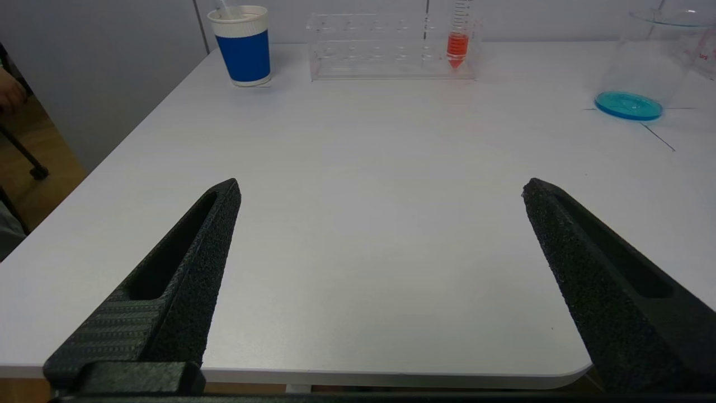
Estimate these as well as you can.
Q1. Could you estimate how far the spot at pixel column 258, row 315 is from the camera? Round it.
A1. 24 cm

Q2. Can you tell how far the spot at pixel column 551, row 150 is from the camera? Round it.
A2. 37 cm

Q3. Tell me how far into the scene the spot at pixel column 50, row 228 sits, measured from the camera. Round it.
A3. 31 cm

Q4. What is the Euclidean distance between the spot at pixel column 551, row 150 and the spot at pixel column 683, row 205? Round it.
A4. 12 cm

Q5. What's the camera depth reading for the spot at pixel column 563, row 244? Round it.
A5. 10 cm

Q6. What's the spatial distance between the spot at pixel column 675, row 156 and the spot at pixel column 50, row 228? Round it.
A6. 59 cm

